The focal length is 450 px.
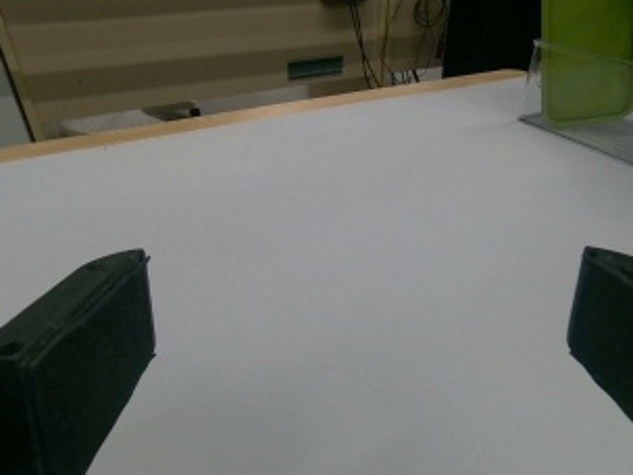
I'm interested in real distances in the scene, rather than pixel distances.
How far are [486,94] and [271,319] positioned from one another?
0.424 meters

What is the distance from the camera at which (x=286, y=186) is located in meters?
0.330

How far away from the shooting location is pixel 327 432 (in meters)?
0.167

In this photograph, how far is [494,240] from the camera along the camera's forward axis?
27.3 centimetres

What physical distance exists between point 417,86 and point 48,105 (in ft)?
3.701

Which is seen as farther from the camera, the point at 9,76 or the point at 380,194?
the point at 9,76

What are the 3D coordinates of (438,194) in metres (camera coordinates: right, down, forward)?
(0.086, -0.030, 0.321)

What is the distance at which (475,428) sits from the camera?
6.64 inches

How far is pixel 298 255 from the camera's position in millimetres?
260

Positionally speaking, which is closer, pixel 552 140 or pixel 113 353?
pixel 113 353

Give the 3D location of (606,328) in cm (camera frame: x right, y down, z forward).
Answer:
(5.5, 1.7, 8.6)

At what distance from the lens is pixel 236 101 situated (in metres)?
1.514

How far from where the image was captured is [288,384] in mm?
185

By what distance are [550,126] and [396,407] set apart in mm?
350

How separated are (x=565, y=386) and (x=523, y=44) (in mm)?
1299

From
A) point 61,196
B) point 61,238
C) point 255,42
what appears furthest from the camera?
point 255,42

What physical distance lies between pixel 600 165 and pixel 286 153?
0.833 feet

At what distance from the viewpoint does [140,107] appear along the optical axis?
1.385 metres

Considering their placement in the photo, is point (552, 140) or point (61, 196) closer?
point (61, 196)

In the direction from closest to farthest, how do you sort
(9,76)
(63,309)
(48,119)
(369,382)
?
(63,309)
(369,382)
(9,76)
(48,119)

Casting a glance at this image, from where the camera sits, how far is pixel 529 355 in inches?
7.80

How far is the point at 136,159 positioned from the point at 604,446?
35.3cm

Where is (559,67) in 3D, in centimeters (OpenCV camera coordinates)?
(21.2, -14.9, 39.7)
